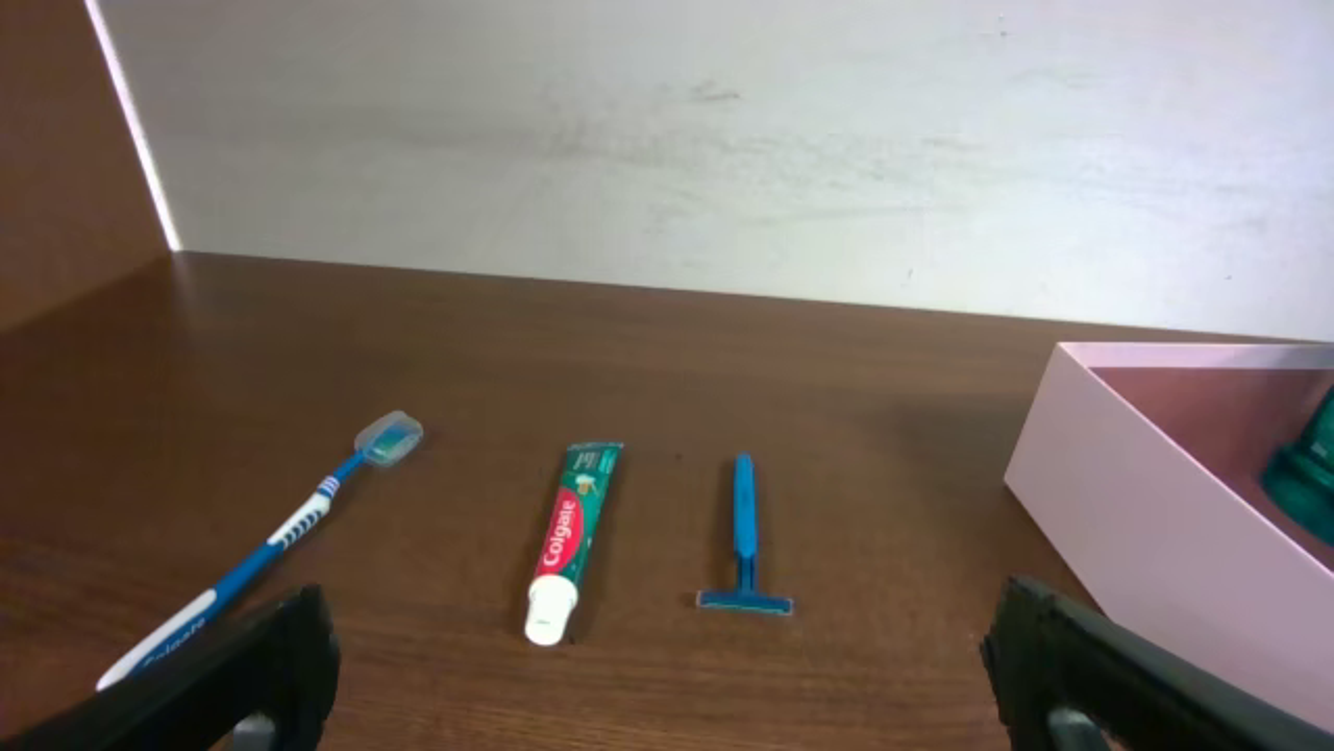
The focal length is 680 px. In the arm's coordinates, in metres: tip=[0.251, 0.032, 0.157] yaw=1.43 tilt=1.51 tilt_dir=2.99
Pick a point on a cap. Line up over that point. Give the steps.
Cap: pixel (553, 595)
Where the gripper would land: below the image
Gap right in the image ≈ -0.041 m
Gap up in the image ≈ 0.137 m
Image right, in the arm's axes = (cos(yaw), sin(yaw)) = (cos(1.43), sin(1.43)) = (0.140, 0.990)
Image up, in the arm's axes = (-sin(yaw), cos(yaw)) = (-0.990, 0.140)
Move = gap right * image right + gap up * image up = -0.041 * (0.140, 0.990) + 0.137 * (-0.990, 0.140) = (-0.141, -0.021) m
New position = tip + move = (0.251, 0.032) + (-0.141, -0.021) = (0.110, 0.011) m
Length of the move = sqrt((-0.141)^2 + (-0.021)^2) = 0.143 m
Lined up before moving (within 0.02 m)? 0.143 >= 0.02, so no
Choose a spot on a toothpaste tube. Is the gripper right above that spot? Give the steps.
Toothpaste tube: pixel (590, 457)
Where the gripper would land: below the image
Gap right in the image ≈ -0.035 m
Gap up in the image ≈ 0.241 m
Image right, in the arm's axes = (cos(yaw), sin(yaw)) = (cos(1.43), sin(1.43)) = (0.140, 0.990)
Image up, in the arm's axes = (-sin(yaw), cos(yaw)) = (-0.990, 0.140)
Move = gap right * image right + gap up * image up = -0.035 * (0.140, 0.990) + 0.241 * (-0.990, 0.140) = (-0.243, -0.001) m
New position = tip + move = (0.251, 0.032) + (-0.243, -0.001) = (0.008, 0.031) m
Length of the move = sqrt((-0.243)^2 + (-0.001)^2) = 0.243 m
Lined up (within 0.02 m)? 0.243 >= 0.02, so no
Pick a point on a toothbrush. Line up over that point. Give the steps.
Toothbrush: pixel (382, 445)
Where the gripper would land: below the image
Gap right in the image ≈ -0.154 m
Gap up in the image ≈ 0.247 m
Image right, in the arm's axes = (cos(yaw), sin(yaw)) = (cos(1.43), sin(1.43)) = (0.140, 0.990)
Image up, in the arm's axes = (-sin(yaw), cos(yaw)) = (-0.990, 0.140)
Move = gap right * image right + gap up * image up = -0.154 * (0.140, 0.990) + 0.247 * (-0.990, 0.140) = (-0.266, -0.118) m
New position = tip + move = (0.251, 0.032) + (-0.266, -0.118) = (-0.015, -0.086) m
Length of the move = sqrt((-0.266)^2 + (-0.118)^2) = 0.291 m
Lined up before moving (within 0.02 m)? 0.291 >= 0.02, so no
